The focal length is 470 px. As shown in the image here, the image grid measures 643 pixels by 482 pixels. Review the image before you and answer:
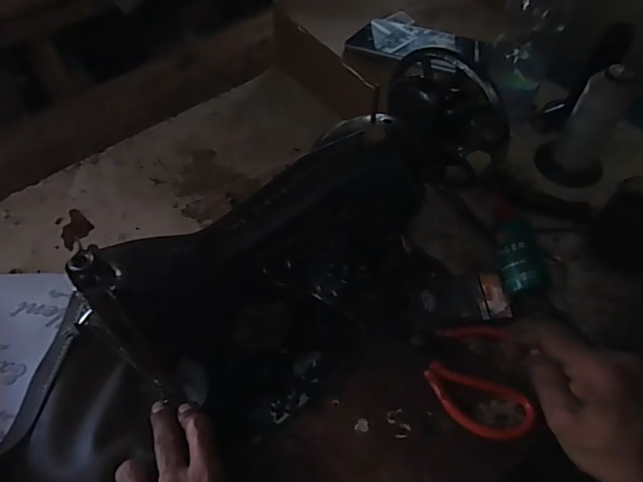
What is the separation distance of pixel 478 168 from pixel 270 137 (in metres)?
0.29

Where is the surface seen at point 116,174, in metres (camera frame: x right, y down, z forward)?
(-0.255, -0.084, 0.585)

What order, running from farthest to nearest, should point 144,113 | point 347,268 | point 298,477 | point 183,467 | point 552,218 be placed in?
1. point 144,113
2. point 552,218
3. point 347,268
4. point 298,477
5. point 183,467

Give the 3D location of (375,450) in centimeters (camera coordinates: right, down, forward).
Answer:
(4.6, 17.8, 39.9)

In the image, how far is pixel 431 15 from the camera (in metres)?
0.66

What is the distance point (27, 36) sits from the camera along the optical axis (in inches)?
22.28

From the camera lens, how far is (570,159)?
0.57m

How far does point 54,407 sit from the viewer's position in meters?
0.40

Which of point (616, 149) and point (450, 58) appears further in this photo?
point (616, 149)

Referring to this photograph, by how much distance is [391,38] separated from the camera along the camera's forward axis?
23.67 inches

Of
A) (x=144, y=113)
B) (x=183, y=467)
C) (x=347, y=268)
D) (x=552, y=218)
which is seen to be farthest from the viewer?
(x=144, y=113)

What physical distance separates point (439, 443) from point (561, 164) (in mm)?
373

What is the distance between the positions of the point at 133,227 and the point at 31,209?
0.422 feet

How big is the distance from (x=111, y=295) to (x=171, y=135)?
404 millimetres

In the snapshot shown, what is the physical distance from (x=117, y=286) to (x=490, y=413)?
1.079 ft

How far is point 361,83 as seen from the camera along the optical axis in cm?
55.2

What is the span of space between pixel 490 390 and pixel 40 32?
0.65 m

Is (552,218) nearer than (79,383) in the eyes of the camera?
No

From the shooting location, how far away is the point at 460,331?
454 millimetres

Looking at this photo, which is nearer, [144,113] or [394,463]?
[394,463]

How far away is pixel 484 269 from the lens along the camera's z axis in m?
0.48

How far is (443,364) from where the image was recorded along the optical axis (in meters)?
0.44

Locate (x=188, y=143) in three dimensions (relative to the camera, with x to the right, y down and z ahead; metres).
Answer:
(-0.175, -0.128, 0.619)
